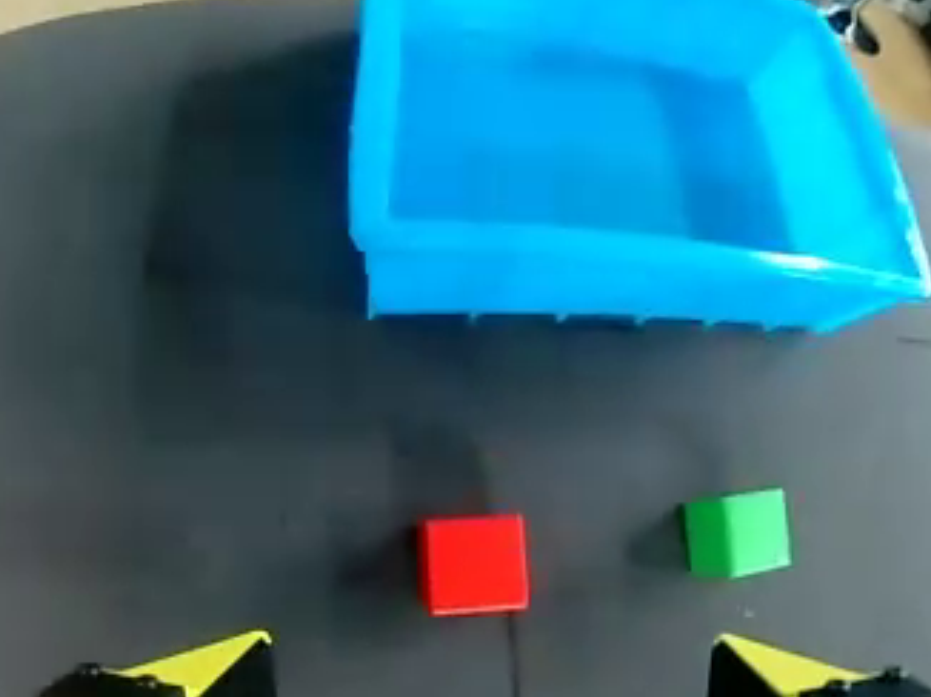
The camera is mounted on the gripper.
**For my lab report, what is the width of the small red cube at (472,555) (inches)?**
Roughly 1.2 inches

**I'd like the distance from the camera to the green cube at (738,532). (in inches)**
Roughly 7.9 inches

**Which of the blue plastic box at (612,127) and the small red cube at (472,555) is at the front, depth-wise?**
The small red cube

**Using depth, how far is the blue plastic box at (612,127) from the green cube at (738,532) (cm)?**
Roughly 18.8 centimeters

